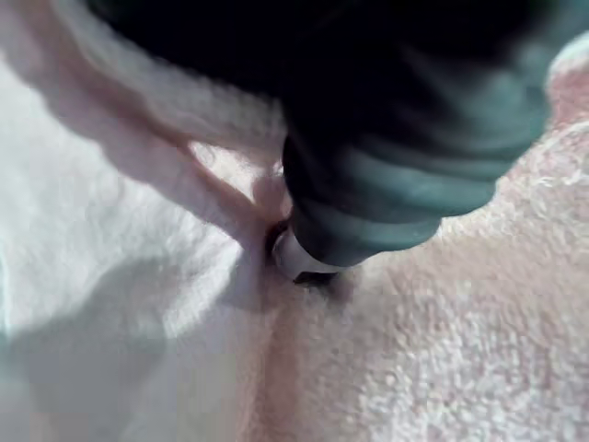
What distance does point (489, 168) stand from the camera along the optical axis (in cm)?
6.9

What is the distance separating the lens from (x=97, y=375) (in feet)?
0.391

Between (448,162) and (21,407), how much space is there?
0.174 m

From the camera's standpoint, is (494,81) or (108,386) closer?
(494,81)

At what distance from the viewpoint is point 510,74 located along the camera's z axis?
0.168ft

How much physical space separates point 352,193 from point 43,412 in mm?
147

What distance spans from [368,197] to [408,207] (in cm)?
1.1

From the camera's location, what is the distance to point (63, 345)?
12.0 centimetres

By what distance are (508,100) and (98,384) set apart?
0.552 feet

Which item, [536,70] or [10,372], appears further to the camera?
[10,372]

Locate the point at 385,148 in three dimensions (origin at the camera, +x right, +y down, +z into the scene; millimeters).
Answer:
(20, -20, 67)

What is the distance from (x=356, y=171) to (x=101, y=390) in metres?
0.136

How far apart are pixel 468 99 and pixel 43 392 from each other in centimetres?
17.6

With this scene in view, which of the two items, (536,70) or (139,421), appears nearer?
(536,70)

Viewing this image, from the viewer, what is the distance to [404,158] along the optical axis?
0.067 m

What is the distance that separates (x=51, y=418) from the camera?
0.110 m

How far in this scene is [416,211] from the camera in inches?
2.98

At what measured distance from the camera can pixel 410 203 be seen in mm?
74

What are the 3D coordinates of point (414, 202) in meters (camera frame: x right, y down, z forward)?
(0.030, -0.007, 0.073)

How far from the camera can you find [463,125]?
0.057 metres

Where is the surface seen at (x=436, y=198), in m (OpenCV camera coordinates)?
(0.035, -0.008, 0.073)
